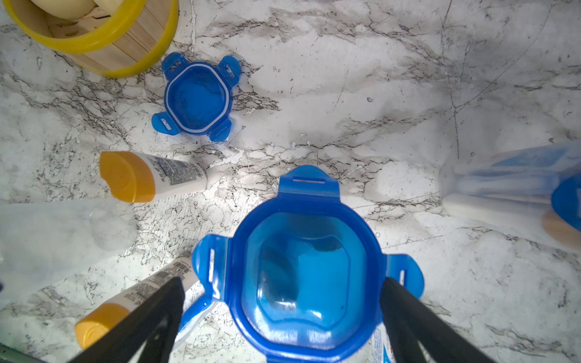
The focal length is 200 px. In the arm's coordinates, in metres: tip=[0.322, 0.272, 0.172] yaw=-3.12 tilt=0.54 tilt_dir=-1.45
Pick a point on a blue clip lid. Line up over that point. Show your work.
Blue clip lid: at (200, 83)
Where the gripper would land: (285, 282)
Error right in the image ≈ -0.119 m
Error up in the image ≈ 0.174 m
Image right, in the arm's axes = (cos(yaw), sin(yaw)) = (cos(-3.12), sin(-3.12)) = (-1.000, -0.022)
Image up, in the arm's axes = (-sin(yaw), cos(yaw)) = (0.022, -1.000)
Move = error right · image right + error up · image up = -0.119 · (-1.000, -0.022) + 0.174 · (0.022, -1.000) = (0.123, -0.171) m
Target = tip + move = (0.322, 0.272) + (0.123, -0.171) = (0.445, 0.101) m
Distance to move = √(0.123² + (-0.171)²) = 0.211 m
Lined up before the move (within 0.02 m)? 0.211 ≥ 0.02, so no
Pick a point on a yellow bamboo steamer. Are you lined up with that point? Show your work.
Yellow bamboo steamer: at (116, 44)
Where the gripper would land: (285, 282)
Error right in the image ≈ -0.194 m
Error up in the image ≈ 0.193 m
Image right, in the arm's axes = (cos(yaw), sin(yaw)) = (cos(-3.12), sin(-3.12)) = (-1.000, -0.022)
Image up, in the arm's axes = (-sin(yaw), cos(yaw)) = (0.022, -1.000)
Move = error right · image right + error up · image up = -0.194 · (-1.000, -0.022) + 0.193 · (0.022, -1.000) = (0.198, -0.189) m
Target = tip + move = (0.322, 0.272) + (0.198, -0.189) = (0.520, 0.083) m
Distance to move = √(0.198² + (-0.189)²) = 0.274 m
Lined up (within 0.02 m)? 0.274 ≥ 0.02, so no
